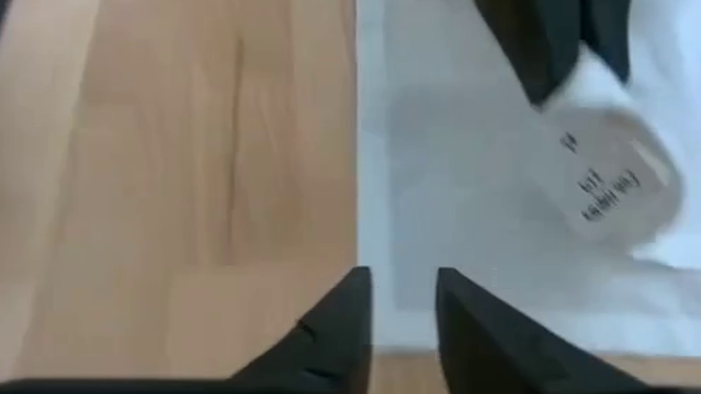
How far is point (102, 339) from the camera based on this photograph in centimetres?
15.5

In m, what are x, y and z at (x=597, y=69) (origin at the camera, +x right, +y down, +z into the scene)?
(0.045, -0.023, 0.081)

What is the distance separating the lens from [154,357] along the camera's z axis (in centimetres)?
15.1

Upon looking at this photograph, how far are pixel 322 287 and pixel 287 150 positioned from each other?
0.198 feet

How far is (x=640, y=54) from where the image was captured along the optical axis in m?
0.206

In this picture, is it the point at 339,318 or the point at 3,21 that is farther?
the point at 3,21

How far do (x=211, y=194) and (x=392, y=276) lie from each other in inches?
3.04

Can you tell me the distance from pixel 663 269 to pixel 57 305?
8.43 inches

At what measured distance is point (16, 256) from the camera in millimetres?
171

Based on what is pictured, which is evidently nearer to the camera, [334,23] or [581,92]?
[581,92]

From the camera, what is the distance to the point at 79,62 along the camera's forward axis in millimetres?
217

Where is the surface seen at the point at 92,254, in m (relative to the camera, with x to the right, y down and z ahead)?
(-0.095, 0.021, 0.170)

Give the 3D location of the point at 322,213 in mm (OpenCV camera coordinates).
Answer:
(-10, 6, 174)

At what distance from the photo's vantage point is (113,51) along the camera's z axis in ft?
0.721

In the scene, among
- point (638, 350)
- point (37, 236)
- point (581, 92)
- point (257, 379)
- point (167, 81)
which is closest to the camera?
point (257, 379)

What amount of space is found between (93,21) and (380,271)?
19.0cm

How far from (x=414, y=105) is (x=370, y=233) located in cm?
6.3

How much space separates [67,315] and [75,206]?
1.70 inches

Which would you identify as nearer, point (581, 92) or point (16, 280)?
point (581, 92)

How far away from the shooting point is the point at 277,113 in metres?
0.198

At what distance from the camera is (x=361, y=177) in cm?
18.1

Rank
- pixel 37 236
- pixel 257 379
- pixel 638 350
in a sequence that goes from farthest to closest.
pixel 37 236 > pixel 638 350 > pixel 257 379

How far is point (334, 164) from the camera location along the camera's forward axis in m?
0.184
